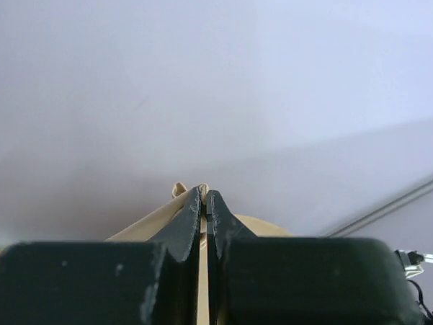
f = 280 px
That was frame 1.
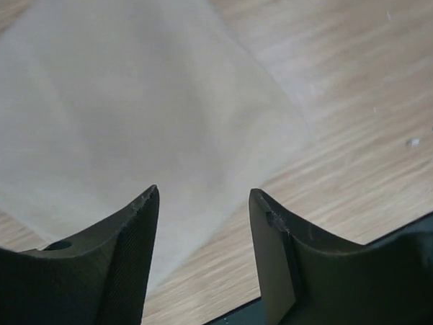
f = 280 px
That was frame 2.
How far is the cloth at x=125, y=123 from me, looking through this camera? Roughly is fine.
23 cm
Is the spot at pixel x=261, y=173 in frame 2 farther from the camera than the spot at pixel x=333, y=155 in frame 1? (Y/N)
N
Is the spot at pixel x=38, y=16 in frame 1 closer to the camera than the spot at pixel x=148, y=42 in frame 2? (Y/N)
N
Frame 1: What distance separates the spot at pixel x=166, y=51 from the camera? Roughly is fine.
32 cm
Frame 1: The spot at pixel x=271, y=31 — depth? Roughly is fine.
33 cm
